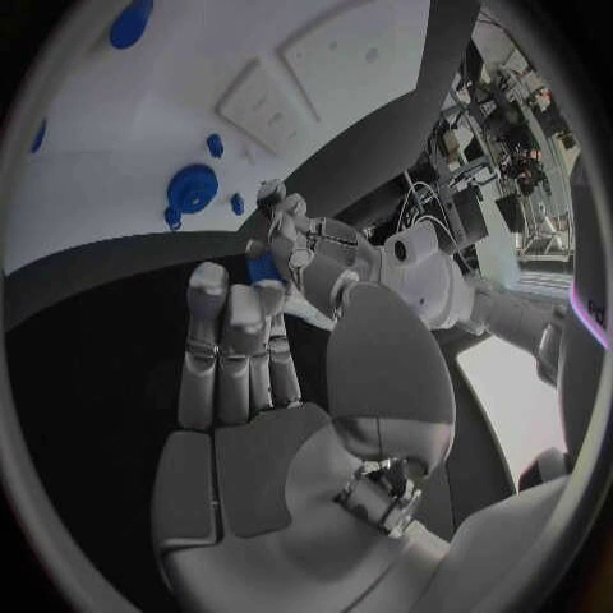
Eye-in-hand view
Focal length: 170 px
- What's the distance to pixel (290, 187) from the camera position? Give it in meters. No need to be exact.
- 0.30 meters.
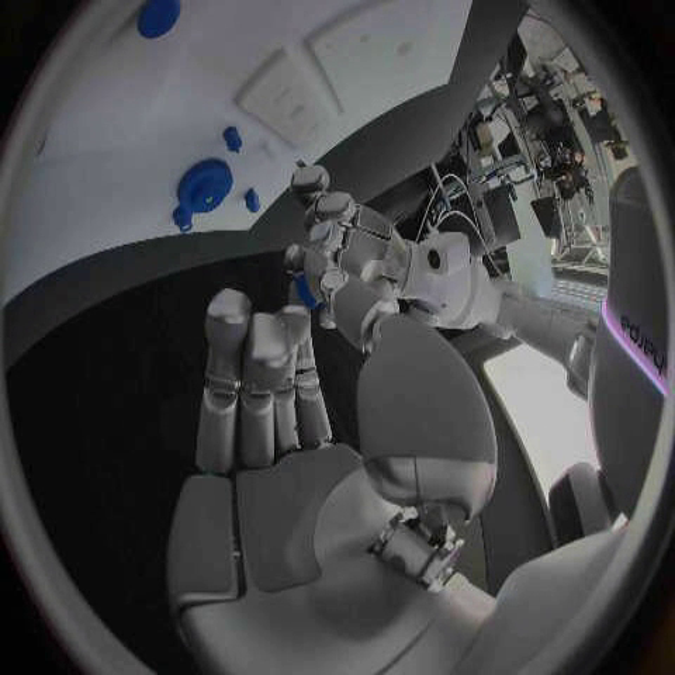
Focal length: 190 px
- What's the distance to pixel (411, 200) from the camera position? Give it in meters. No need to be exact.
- 1.17 meters.
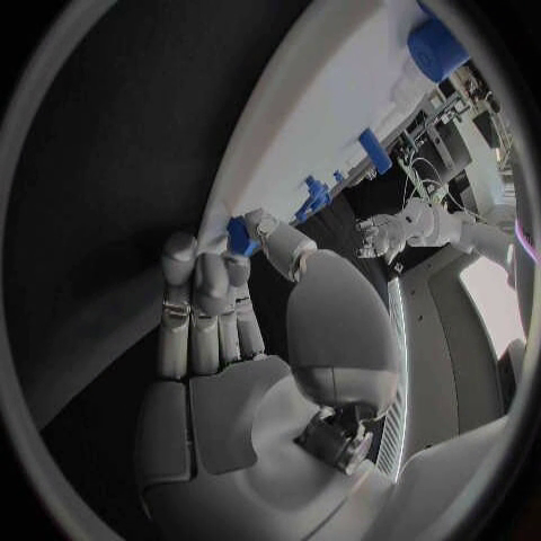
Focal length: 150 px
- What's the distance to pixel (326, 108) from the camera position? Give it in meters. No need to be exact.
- 0.05 meters.
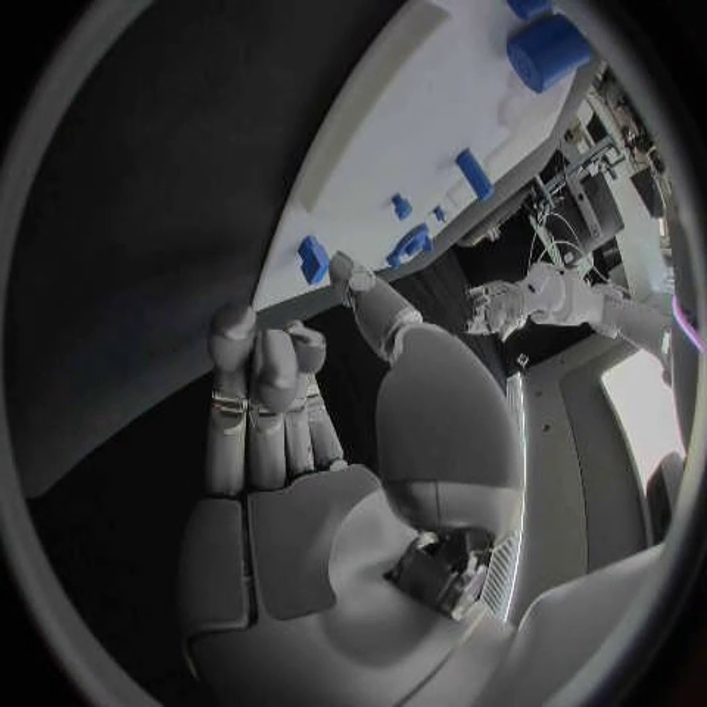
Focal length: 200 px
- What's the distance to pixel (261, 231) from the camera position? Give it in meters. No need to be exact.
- 0.12 meters.
